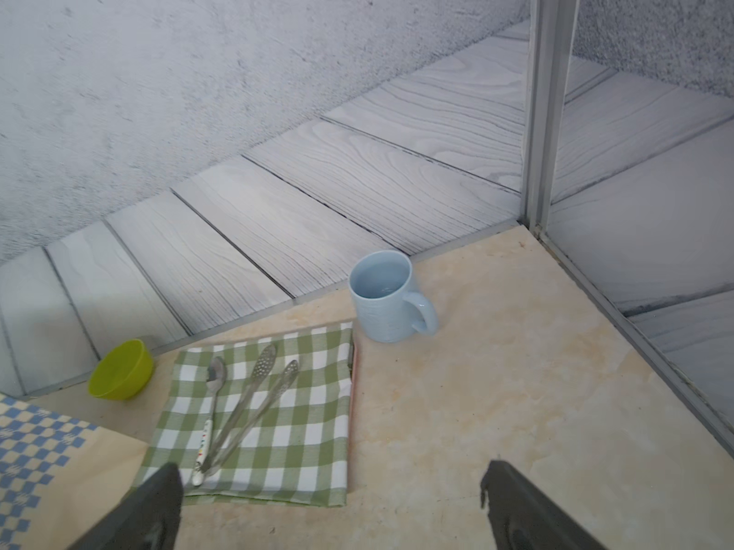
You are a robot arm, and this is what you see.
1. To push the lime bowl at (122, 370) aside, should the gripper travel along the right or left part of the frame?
left
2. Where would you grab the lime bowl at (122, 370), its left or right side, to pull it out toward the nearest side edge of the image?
left
